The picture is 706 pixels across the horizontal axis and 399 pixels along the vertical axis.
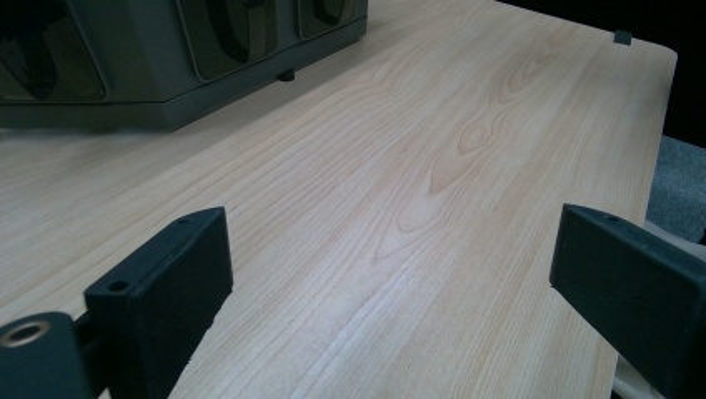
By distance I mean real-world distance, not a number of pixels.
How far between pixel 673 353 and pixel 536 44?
0.529 m

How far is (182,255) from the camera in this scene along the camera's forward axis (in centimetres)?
7.2

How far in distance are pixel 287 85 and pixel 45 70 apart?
18.4 cm

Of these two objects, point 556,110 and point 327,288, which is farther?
point 556,110

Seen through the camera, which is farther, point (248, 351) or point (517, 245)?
point (517, 245)

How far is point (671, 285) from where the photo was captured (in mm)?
67

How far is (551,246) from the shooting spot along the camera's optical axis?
9.23 inches

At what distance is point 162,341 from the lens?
6.6 cm

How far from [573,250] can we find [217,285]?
3.50 inches

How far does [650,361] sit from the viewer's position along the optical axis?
7.2cm

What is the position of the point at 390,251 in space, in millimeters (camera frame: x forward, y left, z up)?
(221, -23, -31)

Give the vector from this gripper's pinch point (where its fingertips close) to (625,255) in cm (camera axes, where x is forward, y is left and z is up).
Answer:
(-3.7, -4.8, -0.4)

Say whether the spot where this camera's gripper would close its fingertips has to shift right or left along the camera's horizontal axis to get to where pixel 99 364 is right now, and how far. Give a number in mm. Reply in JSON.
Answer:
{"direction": "left", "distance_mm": 51}

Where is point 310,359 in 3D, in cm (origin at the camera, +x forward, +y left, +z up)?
(17.0, 2.0, -7.5)

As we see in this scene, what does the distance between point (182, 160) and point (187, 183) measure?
2.7 centimetres

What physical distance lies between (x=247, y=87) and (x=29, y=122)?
166 mm

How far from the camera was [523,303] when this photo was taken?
0.664ft

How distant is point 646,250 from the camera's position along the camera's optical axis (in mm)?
72

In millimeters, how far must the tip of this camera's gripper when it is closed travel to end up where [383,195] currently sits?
144

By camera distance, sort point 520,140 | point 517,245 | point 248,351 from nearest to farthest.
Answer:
point 248,351
point 517,245
point 520,140

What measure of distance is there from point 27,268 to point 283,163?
0.523ft

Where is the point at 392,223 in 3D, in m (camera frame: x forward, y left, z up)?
(0.237, -0.025, -0.015)

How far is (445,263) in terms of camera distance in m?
0.218

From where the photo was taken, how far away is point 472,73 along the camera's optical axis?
1.348ft

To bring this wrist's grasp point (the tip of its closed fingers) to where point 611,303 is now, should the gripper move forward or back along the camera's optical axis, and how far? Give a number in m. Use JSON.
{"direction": "back", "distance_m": 0.033}

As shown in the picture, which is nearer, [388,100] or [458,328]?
[458,328]

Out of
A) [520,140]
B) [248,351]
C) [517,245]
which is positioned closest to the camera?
[248,351]
